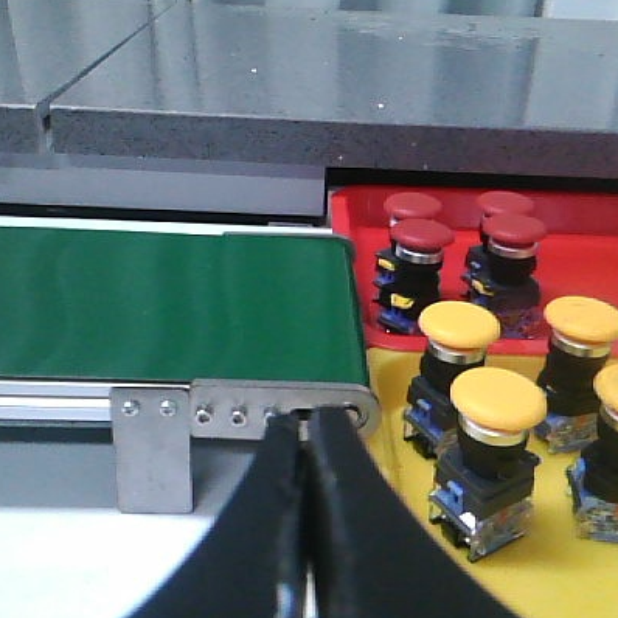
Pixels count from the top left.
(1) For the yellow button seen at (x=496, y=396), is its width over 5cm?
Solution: no
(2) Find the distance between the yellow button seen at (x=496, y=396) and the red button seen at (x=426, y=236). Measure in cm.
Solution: 15.5cm
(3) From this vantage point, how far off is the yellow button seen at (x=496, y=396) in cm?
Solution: 31.3cm
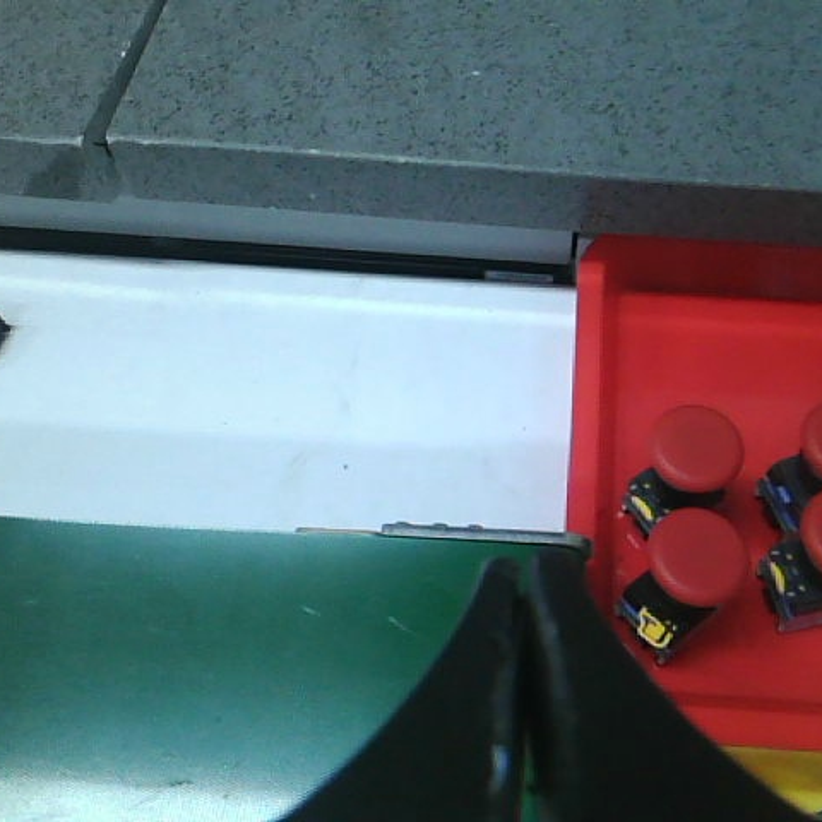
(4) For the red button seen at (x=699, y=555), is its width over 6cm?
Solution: no
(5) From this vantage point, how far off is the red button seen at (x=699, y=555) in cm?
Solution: 31.0cm
